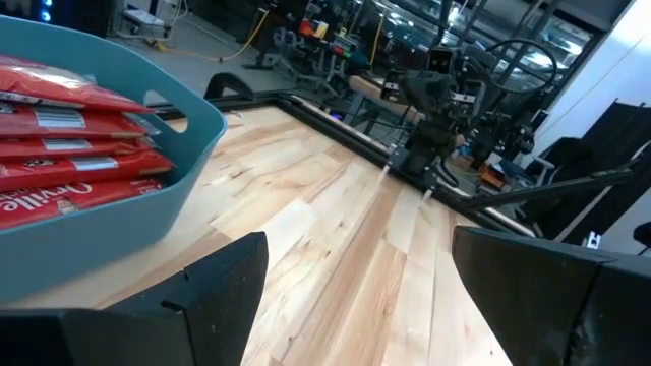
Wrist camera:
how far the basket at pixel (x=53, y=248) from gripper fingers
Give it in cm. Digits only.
19.5
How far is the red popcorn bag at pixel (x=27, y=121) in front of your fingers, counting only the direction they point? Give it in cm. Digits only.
11.7
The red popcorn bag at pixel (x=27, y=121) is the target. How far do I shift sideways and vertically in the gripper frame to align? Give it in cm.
left by 20.7, up by 2.2
